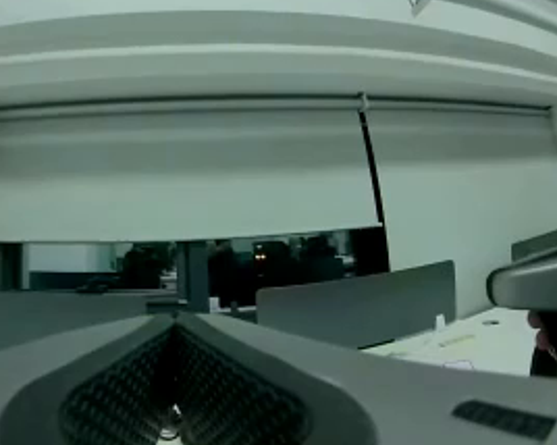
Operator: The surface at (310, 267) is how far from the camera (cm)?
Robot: Looks like 145.2 cm.
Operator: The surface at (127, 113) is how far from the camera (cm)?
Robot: Looks like 115.9 cm.
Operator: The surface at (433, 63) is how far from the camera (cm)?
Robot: Looks like 144.7 cm.
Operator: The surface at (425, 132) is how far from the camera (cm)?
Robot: Looks like 163.2 cm.
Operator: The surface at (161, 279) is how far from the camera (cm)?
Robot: Looks like 127.0 cm.
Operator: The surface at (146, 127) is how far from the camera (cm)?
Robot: Looks like 118.6 cm.
